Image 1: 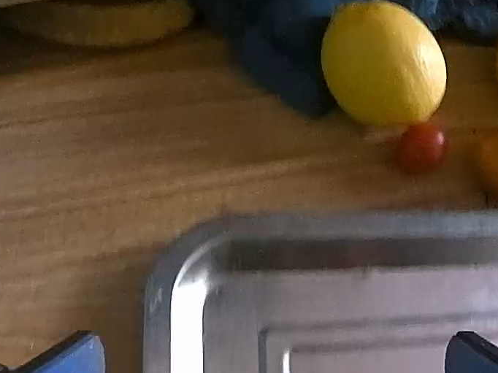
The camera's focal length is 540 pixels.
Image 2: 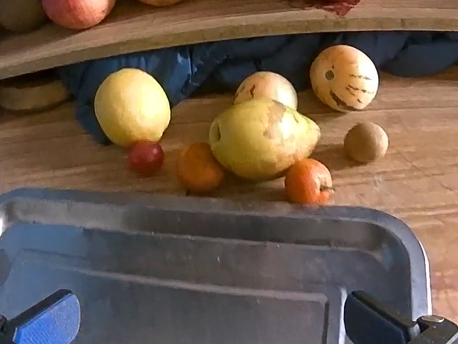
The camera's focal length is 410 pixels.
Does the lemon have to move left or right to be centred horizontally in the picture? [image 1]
Left

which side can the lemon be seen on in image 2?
Left

